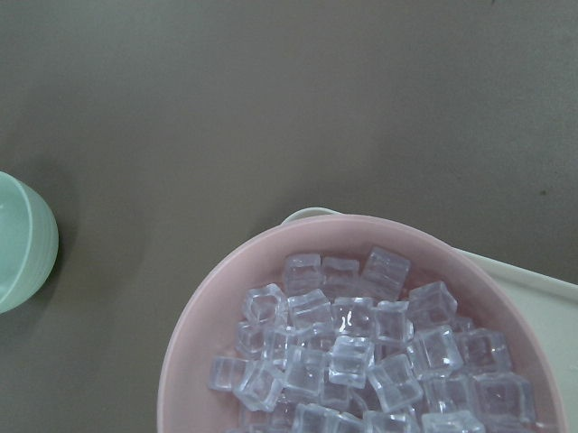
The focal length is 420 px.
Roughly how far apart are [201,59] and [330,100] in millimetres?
141

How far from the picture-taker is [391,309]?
24.4 cm

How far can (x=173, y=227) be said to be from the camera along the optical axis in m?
0.375

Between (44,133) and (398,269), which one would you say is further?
(44,133)

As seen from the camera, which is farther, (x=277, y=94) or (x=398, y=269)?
(x=277, y=94)

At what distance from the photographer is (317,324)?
10.15 inches

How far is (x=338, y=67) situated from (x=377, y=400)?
26.1cm

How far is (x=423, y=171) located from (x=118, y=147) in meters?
0.291

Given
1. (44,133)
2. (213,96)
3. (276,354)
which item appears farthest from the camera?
(44,133)

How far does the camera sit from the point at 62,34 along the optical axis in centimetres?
47.8

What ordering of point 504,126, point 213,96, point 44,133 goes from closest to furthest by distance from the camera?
point 504,126 → point 213,96 → point 44,133

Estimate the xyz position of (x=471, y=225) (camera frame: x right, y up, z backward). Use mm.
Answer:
(129, -8, -297)

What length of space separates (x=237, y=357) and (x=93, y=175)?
258 millimetres

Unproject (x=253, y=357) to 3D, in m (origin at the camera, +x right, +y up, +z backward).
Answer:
(-0.023, -0.089, -0.261)

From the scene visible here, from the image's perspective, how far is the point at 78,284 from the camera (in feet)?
1.298

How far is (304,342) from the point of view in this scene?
0.256 m

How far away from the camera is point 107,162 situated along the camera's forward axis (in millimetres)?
415

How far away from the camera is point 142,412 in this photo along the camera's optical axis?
0.346m

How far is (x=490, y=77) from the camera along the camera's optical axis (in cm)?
31.4

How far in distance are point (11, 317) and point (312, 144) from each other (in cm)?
34.3

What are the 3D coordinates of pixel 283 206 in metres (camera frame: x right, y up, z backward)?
(-0.006, 0.007, -0.345)

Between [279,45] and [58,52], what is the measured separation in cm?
27.3

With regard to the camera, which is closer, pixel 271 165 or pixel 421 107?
pixel 421 107
